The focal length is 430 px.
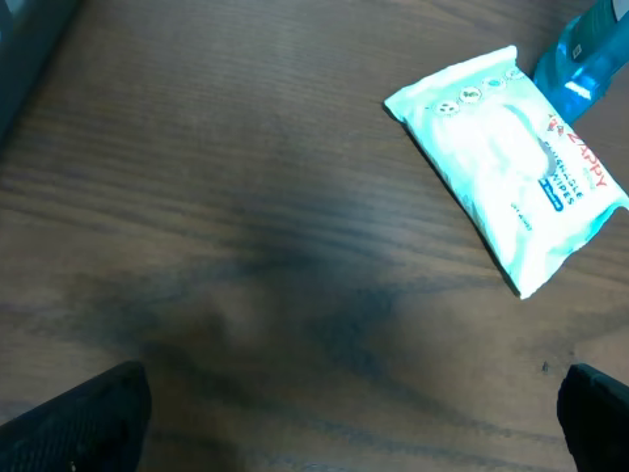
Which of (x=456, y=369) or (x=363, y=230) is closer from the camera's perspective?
(x=456, y=369)

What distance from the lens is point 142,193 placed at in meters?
0.20

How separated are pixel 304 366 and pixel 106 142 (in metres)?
0.14

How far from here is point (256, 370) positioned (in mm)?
179

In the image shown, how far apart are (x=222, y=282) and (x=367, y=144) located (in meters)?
0.11

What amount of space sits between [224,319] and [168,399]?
37 mm

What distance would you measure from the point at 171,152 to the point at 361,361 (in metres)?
0.13

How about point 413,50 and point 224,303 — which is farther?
point 413,50

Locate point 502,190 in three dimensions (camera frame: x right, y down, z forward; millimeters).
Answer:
(91, -22, 199)

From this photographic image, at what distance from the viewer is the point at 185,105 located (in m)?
0.22

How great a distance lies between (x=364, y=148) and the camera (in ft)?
0.75

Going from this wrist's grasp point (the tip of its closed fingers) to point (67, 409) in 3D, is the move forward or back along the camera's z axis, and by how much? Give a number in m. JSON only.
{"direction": "back", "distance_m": 0.020}

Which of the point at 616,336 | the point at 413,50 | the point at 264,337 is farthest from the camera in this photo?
the point at 413,50

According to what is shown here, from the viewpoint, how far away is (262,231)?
20.3 centimetres

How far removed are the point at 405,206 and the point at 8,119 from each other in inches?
7.41

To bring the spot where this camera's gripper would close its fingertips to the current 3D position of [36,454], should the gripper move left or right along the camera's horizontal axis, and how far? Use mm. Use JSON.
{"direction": "left", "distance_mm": 49}

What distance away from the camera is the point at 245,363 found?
0.18 metres

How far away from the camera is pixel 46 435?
0.07 meters

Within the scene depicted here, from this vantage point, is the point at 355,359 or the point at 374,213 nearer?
the point at 355,359

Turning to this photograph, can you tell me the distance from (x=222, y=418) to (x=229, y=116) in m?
0.14

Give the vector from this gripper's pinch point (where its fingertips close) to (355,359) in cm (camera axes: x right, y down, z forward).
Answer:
(1.1, 2.0, 9.1)

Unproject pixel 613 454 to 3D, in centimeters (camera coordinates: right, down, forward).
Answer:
(5.5, 4.0, 7.3)

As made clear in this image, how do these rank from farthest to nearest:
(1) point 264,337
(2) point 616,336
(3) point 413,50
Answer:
(3) point 413,50 → (2) point 616,336 → (1) point 264,337

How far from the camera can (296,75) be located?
24.1 cm

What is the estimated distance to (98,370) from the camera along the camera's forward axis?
0.561 feet

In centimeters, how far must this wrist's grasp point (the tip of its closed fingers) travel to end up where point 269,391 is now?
9.1

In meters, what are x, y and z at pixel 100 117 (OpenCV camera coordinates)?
(-0.102, -0.057, 0.213)
